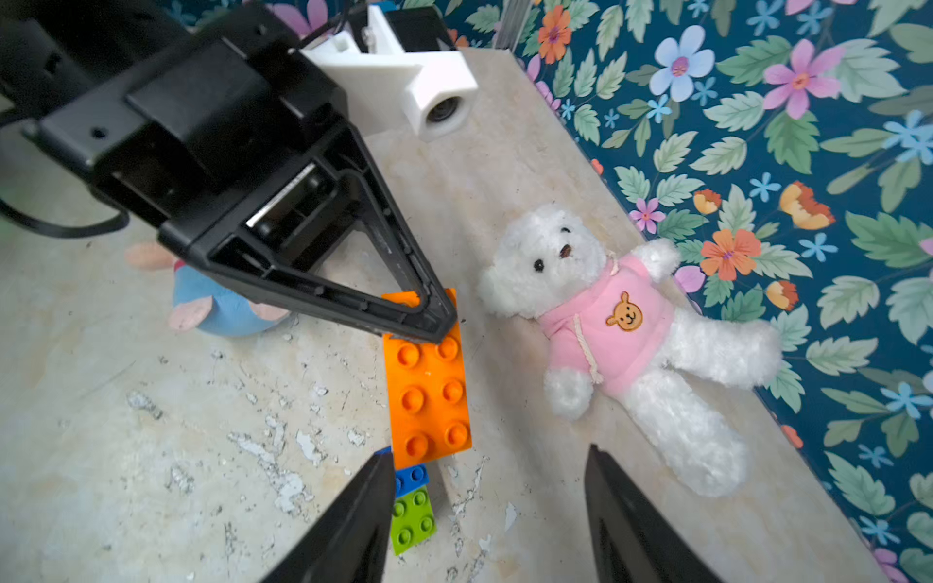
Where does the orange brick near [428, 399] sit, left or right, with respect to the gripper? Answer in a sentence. To bring the tool in line with the orange brick near [428, 399], nudge it left.
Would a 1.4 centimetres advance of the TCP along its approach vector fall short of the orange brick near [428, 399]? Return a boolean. True
